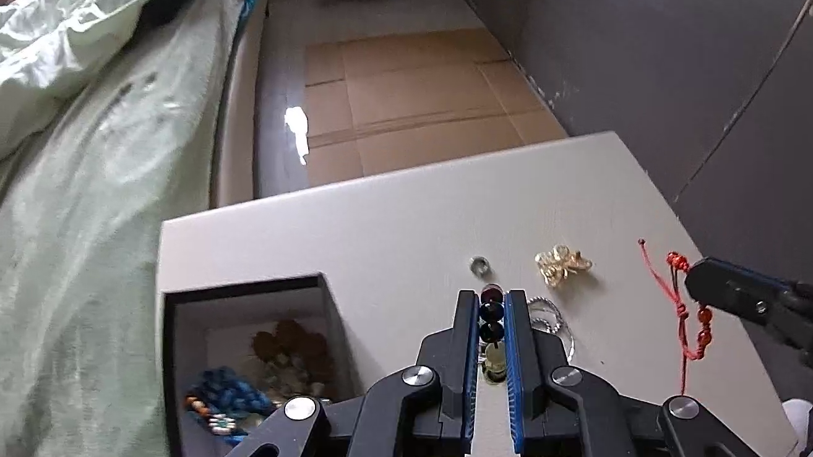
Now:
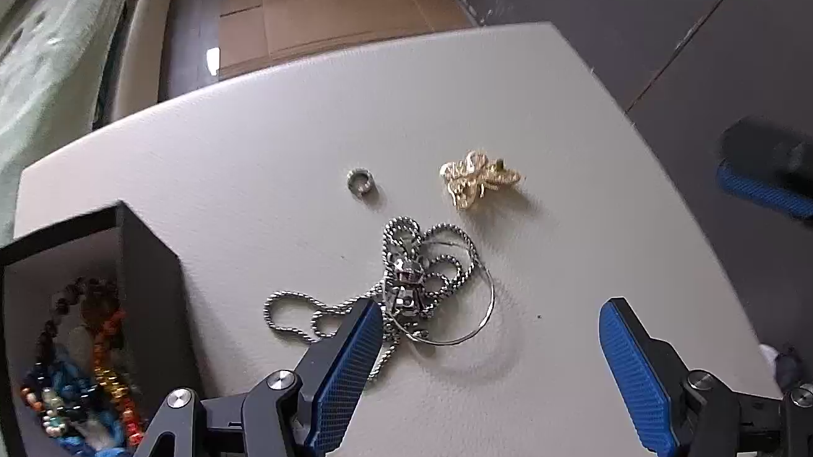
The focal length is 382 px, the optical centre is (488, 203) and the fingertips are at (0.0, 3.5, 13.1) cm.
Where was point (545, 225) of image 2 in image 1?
[611, 299]
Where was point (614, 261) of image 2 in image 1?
[662, 328]
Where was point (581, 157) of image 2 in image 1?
[638, 246]
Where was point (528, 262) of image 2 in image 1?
[599, 325]
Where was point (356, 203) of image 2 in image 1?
[476, 280]
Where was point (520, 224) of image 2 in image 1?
[592, 297]
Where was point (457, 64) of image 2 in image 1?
[542, 173]
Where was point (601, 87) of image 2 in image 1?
[654, 188]
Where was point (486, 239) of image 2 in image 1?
[568, 308]
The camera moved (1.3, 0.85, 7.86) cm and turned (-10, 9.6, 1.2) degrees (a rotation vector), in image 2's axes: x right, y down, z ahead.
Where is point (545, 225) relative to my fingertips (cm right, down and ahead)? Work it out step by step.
Match in image 1: (611, 299)
Lens distortion: small
Corrected for the turn = (611, 299) rotated by (10, -9.6, -1.2) degrees = (542, 226)
Shift in x = 542 − 545 = -3 px, too small to triangulate
Depth ≈ 20.6 cm
Right of the camera = (x − centre x) × depth ÷ focal length = (545 − 488) × 20.6 ÷ 382 = 3.1 cm
Down from the camera = (y − centre y) × depth ÷ focal length = (225 − 203) × 20.6 ÷ 382 = 1.2 cm
Offset = (right, down, depth) − fingertips = (3.1, 1.2, 20.6) − (0.0, 3.5, 13.1) = (3.1, -2.3, 7.5) cm
Between the fingers? no
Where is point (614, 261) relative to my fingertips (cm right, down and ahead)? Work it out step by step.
Match in image 1: (662, 328)
Lens distortion: too large to triangulate
Depth ≈ 20.7 cm
Right of the camera ≈ 7.2 cm
Down from the camera ≈ 3.3 cm
Offset = (right, down, depth) − fingertips = (7.2, 3.3, 20.7) − (0.0, 3.5, 13.1) = (7.2, -0.2, 7.6) cm
Between the fingers? no
